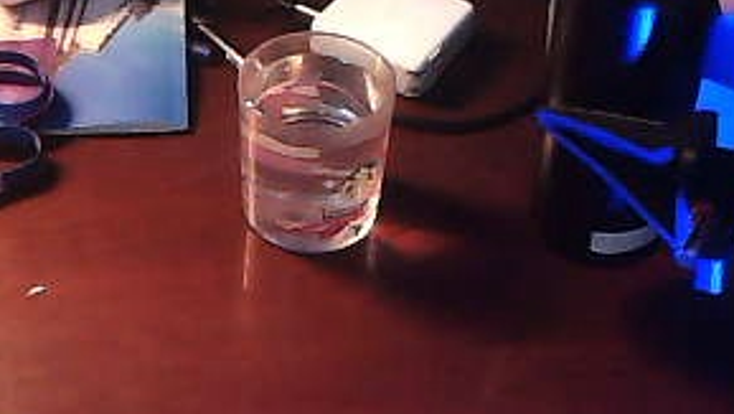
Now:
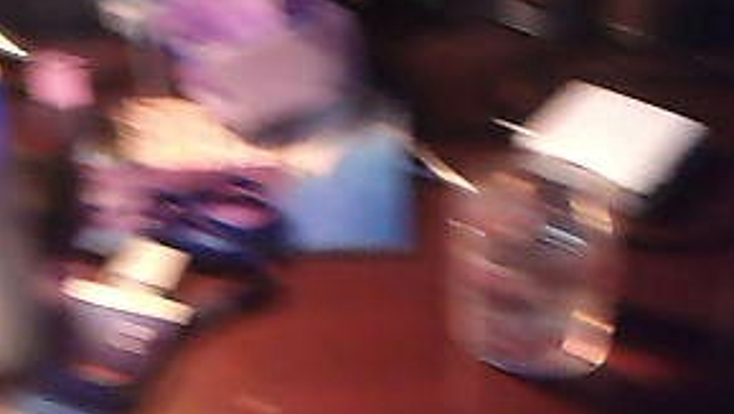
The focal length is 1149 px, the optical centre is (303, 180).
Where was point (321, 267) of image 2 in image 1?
[96, 148]
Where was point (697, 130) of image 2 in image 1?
[475, 13]
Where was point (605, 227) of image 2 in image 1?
[384, 101]
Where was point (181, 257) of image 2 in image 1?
out of view
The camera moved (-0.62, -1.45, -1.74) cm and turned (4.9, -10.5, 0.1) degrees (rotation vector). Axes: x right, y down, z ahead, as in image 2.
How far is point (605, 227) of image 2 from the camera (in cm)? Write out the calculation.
Same point in image 1: (384, 101)
Lens distortion: small
Corrected for the turn = (384, 101) rotated by (-4.9, 10.5, -0.1) degrees = (600, 198)
Parallax in y = 198 − 227 = -29 px
Pixels from centre = 198 − 180 = 18 px
Depth = (focal length × move down − pixels from centre × move ahead) ÷ parallax = (1149 × (-1.45) − 18 × (-1.74)) ÷ (-29) = (-1666.05 − (-31.32)) ÷ (-29) = -1634.73 ÷ (-29) = 56.4 cm
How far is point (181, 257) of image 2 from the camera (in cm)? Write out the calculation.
Same point in image 1: out of view, so can't triangulate
Depth by eye ≈ 68.8 cm
